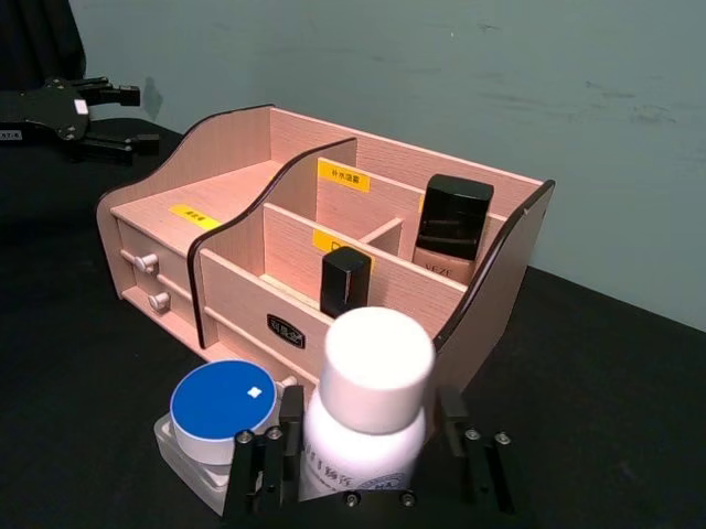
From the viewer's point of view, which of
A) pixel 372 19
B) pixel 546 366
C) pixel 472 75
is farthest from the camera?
pixel 372 19

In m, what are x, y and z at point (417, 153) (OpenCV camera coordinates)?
(0.054, -0.088, 0.345)

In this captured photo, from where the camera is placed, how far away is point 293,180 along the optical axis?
327 mm

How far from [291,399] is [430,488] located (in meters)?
0.133

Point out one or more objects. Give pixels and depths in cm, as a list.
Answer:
- bottle [370,402]: 12.4 cm

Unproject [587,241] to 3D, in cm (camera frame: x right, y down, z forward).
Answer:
(24.1, -2.3, 43.8)

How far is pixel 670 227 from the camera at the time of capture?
390mm

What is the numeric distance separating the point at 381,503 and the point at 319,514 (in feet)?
0.049

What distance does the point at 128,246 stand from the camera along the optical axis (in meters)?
0.345

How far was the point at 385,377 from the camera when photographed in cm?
12.3

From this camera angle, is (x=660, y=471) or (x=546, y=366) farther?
(x=546, y=366)

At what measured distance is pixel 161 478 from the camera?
0.790 feet

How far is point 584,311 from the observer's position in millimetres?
400

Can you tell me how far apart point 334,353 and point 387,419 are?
25mm

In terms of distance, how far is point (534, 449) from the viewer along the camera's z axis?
0.272 meters

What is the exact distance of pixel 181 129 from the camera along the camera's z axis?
0.779 meters

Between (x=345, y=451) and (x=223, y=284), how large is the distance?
0.562 ft

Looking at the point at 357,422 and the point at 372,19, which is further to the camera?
the point at 372,19
